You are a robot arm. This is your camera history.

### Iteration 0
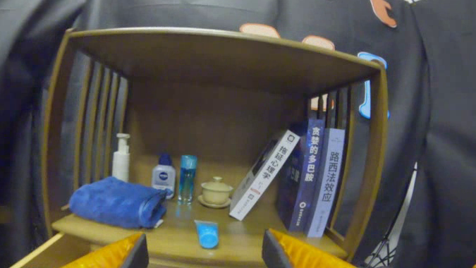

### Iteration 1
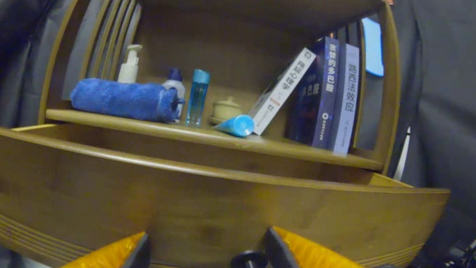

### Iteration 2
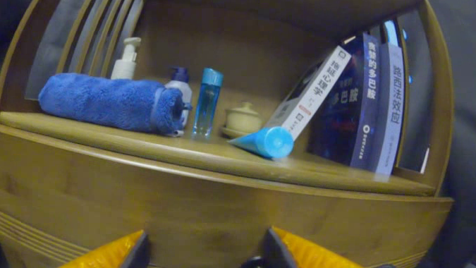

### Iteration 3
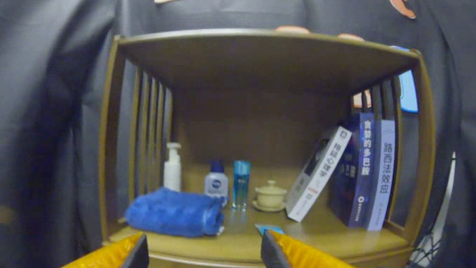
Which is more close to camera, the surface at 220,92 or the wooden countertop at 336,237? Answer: wooden countertop at 336,237
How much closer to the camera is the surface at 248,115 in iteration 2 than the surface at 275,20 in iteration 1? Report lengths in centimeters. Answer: 16.3
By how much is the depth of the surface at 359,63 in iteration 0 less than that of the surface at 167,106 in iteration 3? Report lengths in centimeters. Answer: 28.0
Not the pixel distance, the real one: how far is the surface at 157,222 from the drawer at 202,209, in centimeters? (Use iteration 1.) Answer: 3.1
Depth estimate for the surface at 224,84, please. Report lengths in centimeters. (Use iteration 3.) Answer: 60.5
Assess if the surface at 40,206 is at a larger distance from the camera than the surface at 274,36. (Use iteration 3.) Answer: yes
